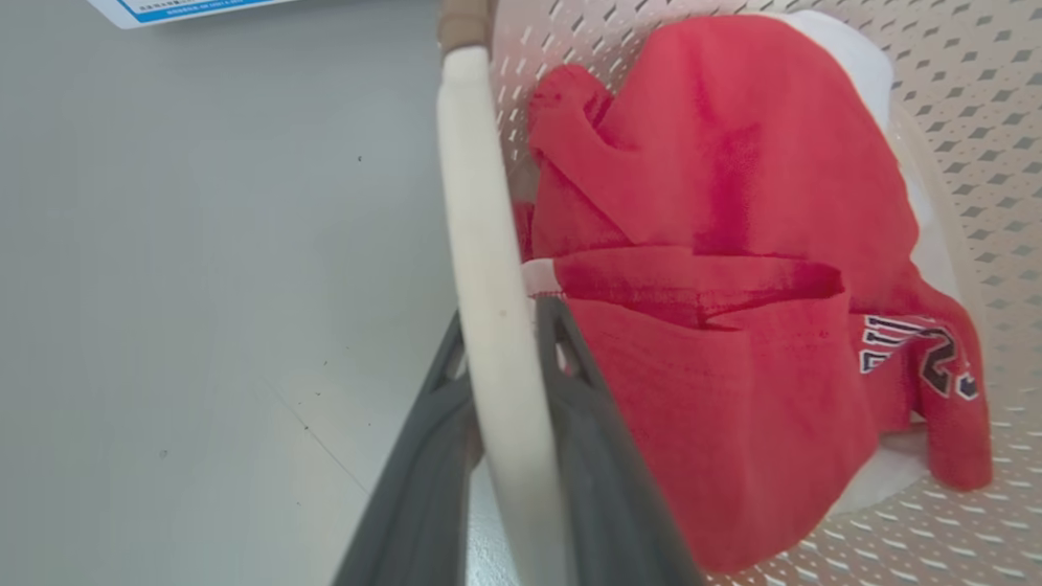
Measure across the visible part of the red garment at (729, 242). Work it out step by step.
Real size ≈ 17.3 cm
Edge pixels: (642, 53), (843, 488)
Size in the image = sqrt((843 - 642)^2 + (488 - 53)^2) = 479 px
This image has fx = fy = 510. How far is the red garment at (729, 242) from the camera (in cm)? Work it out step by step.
Distance from the camera = focal length * real size / size in the image = 510 * 17.3 / 479 = 18.4 cm
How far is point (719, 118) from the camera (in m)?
0.190
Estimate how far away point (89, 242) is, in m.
0.251
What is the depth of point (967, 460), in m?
0.208
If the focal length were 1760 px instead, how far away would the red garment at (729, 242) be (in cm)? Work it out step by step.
Distance from the camera = focal length * real size / size in the image = 1760 * 17.3 / 479 = 63.6 cm
